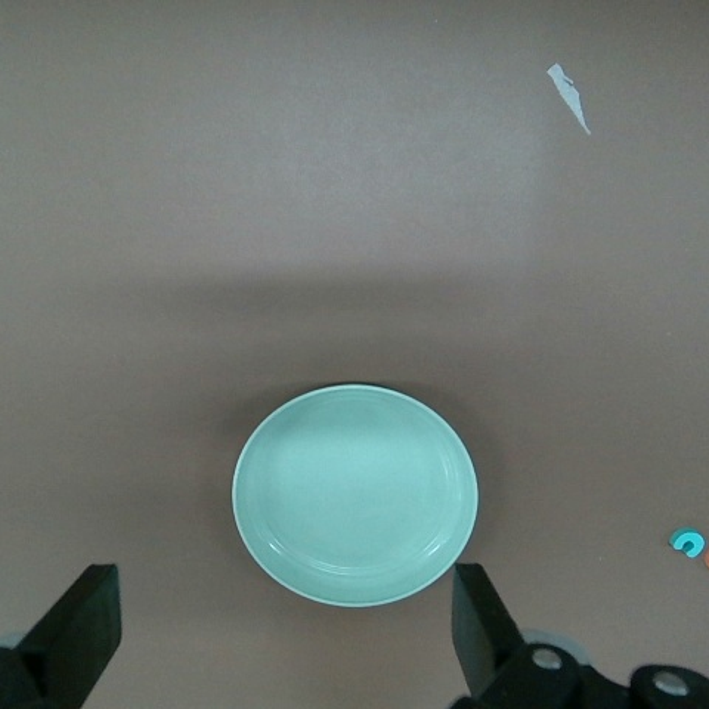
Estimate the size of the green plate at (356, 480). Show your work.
Physical span ≈ 19.6 cm
Opposite edges: (234, 495), (477, 495)
Span in the image = 477 − 234 = 243 px
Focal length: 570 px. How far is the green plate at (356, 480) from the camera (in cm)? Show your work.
Distance = focal length × physical span / span in the image = 570 × 19.6 / 243 = 46.0 cm
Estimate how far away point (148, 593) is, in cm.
51.7
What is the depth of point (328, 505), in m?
0.482
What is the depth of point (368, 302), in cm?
44.5
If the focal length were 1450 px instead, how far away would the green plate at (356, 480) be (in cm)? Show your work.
Distance = focal length × physical span / span in the image = 1450 × 19.6 / 243 = 117.0 cm
